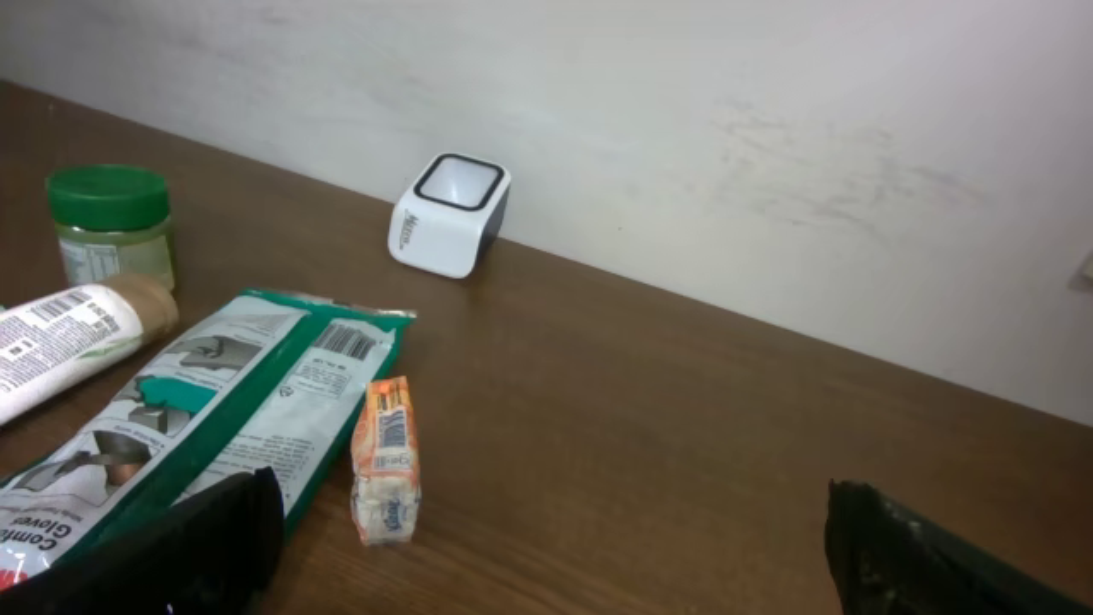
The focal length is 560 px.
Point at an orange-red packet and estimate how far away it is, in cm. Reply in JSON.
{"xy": [385, 503], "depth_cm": 26.1}
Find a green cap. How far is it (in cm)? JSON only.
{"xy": [108, 197], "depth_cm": 35.7}
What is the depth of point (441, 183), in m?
0.562
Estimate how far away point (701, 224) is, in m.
0.595
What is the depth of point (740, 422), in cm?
43.8
